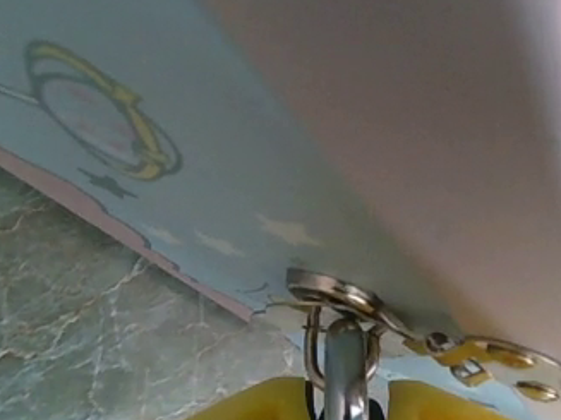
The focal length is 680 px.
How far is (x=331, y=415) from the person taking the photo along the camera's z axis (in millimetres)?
75

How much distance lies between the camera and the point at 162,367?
14.3 cm

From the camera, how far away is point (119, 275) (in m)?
0.127

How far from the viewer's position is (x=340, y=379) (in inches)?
3.02

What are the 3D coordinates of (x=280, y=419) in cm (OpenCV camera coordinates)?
(0.0, 2.5, 8.2)

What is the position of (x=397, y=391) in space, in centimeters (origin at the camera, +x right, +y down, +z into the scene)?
(1.5, 2.3, 8.7)

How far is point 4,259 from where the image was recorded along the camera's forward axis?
10.9 centimetres

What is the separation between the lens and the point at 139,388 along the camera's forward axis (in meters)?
0.139

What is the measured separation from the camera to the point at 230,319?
15.6 centimetres

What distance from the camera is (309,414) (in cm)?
8.3

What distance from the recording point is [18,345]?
11.5 centimetres

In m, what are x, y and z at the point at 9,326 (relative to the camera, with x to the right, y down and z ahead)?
(-0.043, 0.018, 0.113)

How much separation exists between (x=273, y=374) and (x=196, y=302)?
4.0 centimetres
